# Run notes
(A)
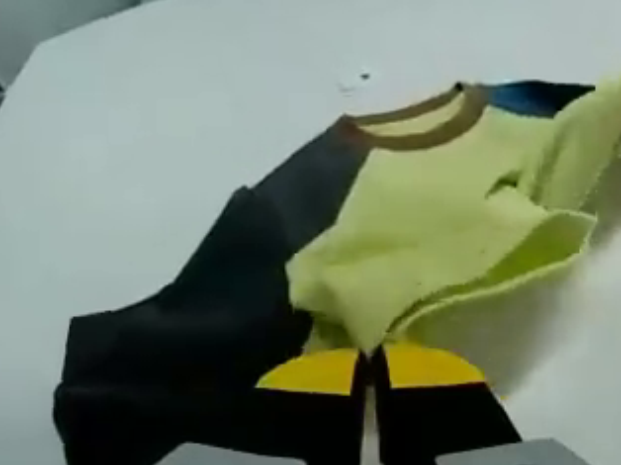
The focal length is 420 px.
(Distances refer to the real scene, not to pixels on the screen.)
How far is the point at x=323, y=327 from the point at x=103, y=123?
35.5 cm
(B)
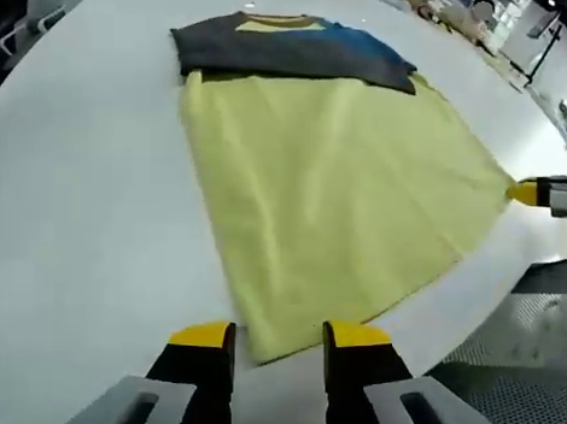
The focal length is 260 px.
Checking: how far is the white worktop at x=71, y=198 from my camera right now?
13.8 cm
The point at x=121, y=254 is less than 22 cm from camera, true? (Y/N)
Y
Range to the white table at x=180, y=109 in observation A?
41.6 cm
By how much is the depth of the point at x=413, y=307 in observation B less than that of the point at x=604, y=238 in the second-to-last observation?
8.2 cm
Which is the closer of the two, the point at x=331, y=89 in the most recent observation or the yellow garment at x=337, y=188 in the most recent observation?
The yellow garment at x=337, y=188 in the most recent observation
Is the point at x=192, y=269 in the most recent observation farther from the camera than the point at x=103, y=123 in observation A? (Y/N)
N
